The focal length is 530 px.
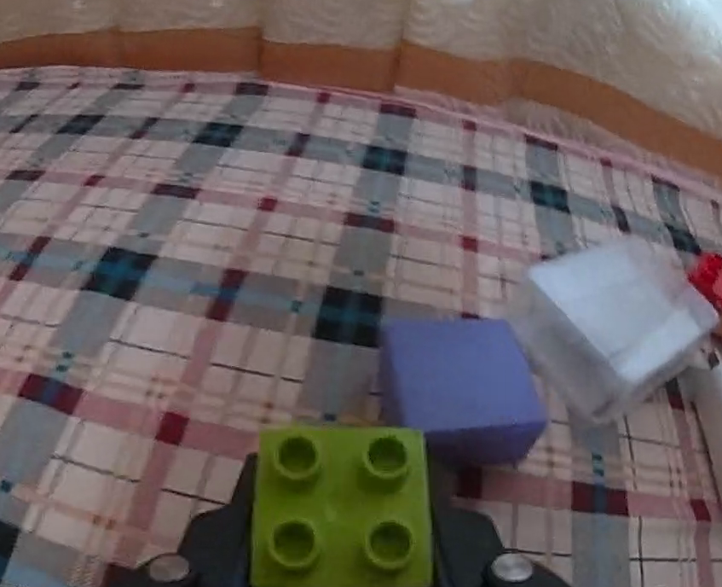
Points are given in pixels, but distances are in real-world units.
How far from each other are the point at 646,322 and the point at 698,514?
0.068 m

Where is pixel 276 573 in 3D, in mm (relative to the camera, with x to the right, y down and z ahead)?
(-14, 46, 76)

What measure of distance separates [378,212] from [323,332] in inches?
2.79

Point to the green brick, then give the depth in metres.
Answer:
(339, 510), 0.082 metres

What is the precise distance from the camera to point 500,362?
137mm

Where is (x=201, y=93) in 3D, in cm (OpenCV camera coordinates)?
(-9.2, -11.9, 28.1)

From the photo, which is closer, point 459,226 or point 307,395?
point 307,395

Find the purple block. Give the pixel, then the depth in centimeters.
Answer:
[460, 389], 12.9 centimeters

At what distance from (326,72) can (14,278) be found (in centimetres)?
21.5

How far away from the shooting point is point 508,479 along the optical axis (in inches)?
5.29

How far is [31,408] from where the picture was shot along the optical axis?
0.128 metres

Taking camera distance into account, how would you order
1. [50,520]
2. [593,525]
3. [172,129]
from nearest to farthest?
[50,520] < [593,525] < [172,129]

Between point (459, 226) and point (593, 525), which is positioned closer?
point (593, 525)

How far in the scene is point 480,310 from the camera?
0.182 metres

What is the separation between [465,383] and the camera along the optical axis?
13.1 centimetres

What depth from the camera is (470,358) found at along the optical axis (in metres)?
0.136

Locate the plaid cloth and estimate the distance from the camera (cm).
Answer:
(14,309), 15.3 cm

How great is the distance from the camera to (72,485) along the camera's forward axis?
115mm

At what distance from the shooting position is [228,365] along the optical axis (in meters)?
0.150

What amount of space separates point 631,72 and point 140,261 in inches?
12.18
